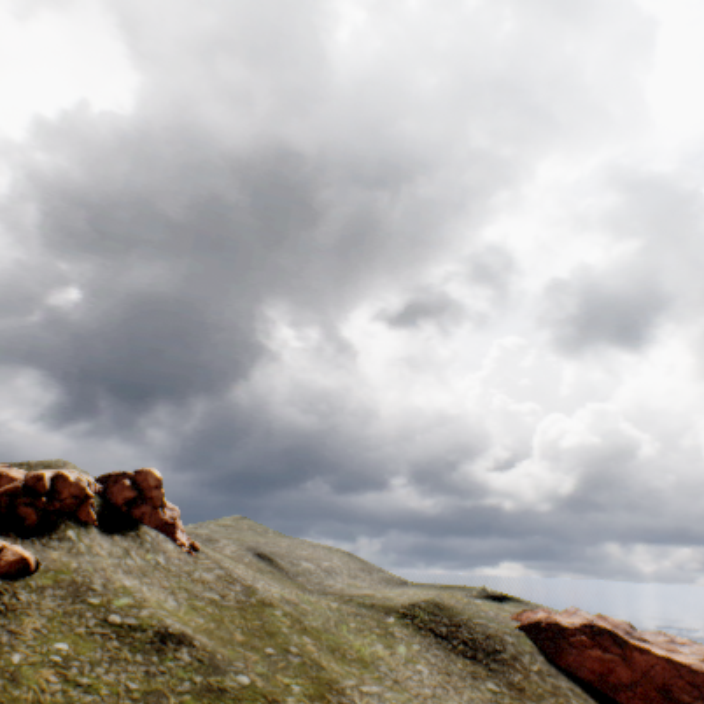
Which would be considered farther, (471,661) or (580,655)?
(580,655)

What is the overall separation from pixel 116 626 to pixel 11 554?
12.2m

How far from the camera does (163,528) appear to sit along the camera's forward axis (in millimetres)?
76871

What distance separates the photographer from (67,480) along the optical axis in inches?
2634

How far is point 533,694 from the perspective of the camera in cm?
6203

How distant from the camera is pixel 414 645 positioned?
66.9m

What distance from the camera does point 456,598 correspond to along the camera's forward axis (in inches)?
3257

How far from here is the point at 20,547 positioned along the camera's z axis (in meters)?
57.4

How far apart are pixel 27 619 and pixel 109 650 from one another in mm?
7345

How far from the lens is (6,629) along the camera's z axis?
48542 mm

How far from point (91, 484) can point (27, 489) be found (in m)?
7.33

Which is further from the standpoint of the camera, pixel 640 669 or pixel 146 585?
pixel 640 669

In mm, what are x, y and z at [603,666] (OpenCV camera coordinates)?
(30649, 37549, 70196)

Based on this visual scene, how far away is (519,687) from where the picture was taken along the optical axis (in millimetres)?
62680

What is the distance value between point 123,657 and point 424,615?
37732 mm

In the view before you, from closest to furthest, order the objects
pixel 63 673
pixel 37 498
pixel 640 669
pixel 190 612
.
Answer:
pixel 63 673, pixel 190 612, pixel 37 498, pixel 640 669

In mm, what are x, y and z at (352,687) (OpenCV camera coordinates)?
(447, 29947, 54426)

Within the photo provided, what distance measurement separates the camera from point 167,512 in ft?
258

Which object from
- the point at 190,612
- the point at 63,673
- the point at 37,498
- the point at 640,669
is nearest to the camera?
the point at 63,673

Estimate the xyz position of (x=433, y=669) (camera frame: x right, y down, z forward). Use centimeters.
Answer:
(890, 3287, 6217)

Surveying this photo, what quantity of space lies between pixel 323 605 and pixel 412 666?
48.0 ft

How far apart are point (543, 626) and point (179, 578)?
149 feet
